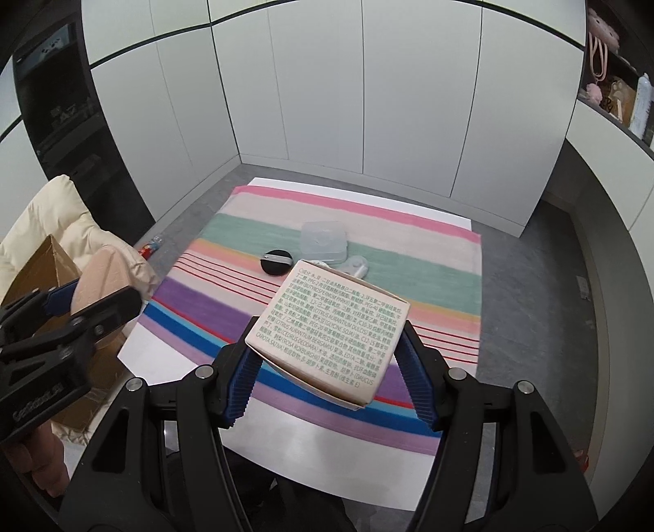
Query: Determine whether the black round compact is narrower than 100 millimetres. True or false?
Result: True
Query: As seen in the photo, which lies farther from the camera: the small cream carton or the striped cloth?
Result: That's the striped cloth.
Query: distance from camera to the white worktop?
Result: Depth: 325 millimetres.
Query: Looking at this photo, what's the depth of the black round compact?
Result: The depth is 420 millimetres.
